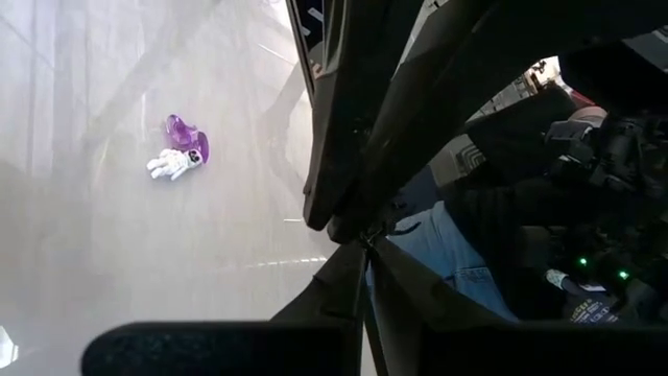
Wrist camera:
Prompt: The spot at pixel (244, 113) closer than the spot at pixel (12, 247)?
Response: No

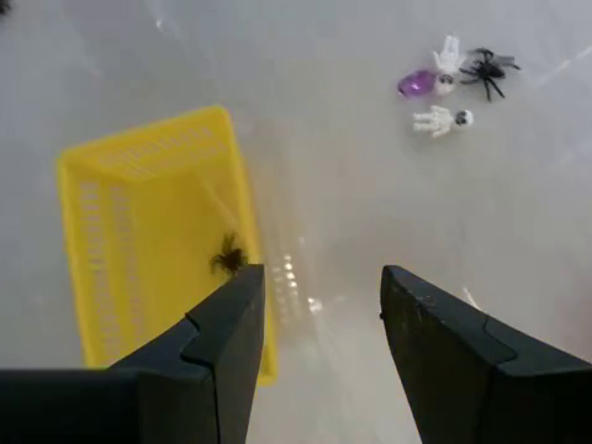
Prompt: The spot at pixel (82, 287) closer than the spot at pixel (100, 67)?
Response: Yes

